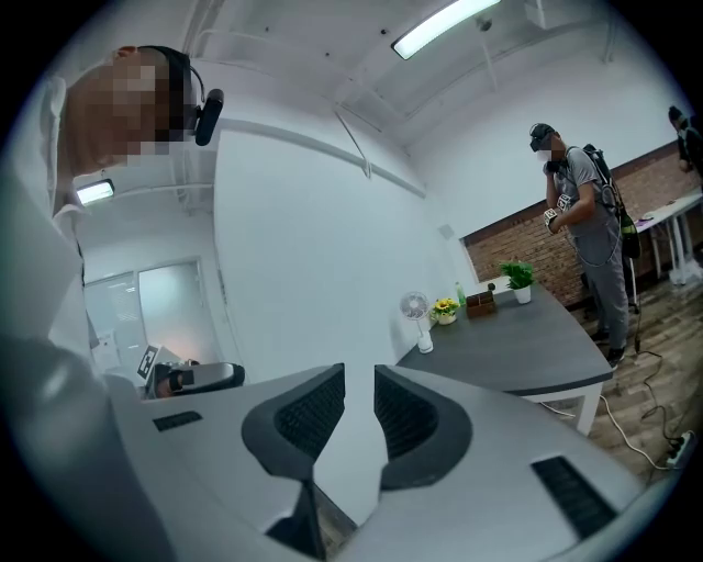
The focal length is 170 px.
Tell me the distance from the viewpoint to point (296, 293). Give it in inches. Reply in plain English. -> Point (296, 293) lies at roughly 25.0 inches from the camera.
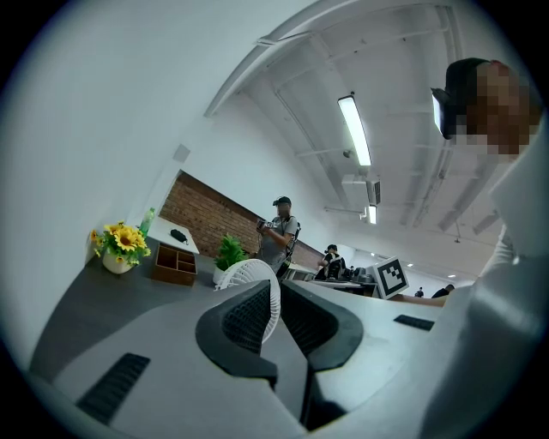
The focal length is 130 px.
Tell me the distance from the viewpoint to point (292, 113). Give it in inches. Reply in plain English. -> Point (292, 113) lies at roughly 82.4 inches from the camera.
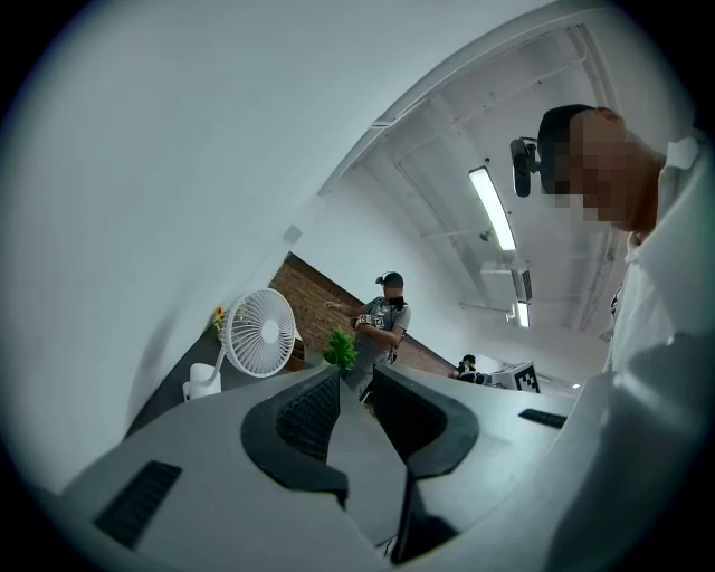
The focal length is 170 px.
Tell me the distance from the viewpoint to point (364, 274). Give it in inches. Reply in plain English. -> Point (364, 274) lies at roughly 110.3 inches from the camera.
